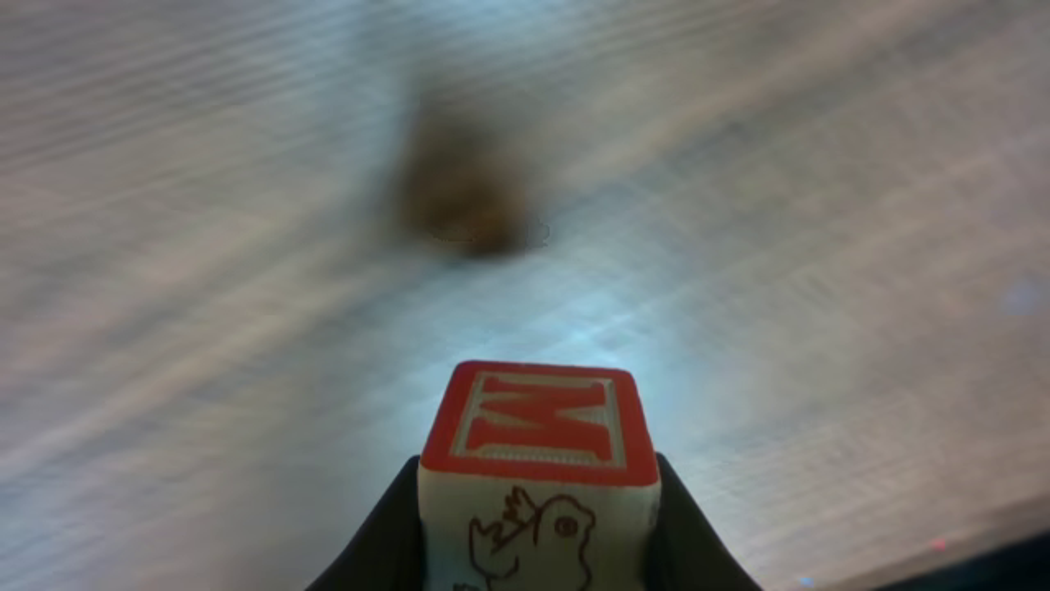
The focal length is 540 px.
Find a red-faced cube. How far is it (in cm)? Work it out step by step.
Pixel: (537, 465)
Edge pixels: (419, 476), (658, 476)
Size in the image = 658 - 419 = 239 px
True size: about 3.1 cm
Distance = focal length * true size / size in the image = 540 * 3.1 / 239 = 7.0 cm
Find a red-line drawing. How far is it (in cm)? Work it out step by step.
Pixel: (530, 547)
Edge pixels: (468, 538), (588, 538)
Size in the image = 588 - 468 = 120 px
True size: about 1.6 cm
Distance = focal length * true size / size in the image = 540 * 1.6 / 120 = 7.2 cm
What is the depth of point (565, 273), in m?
0.137
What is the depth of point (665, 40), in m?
0.119
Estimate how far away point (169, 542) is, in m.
0.156
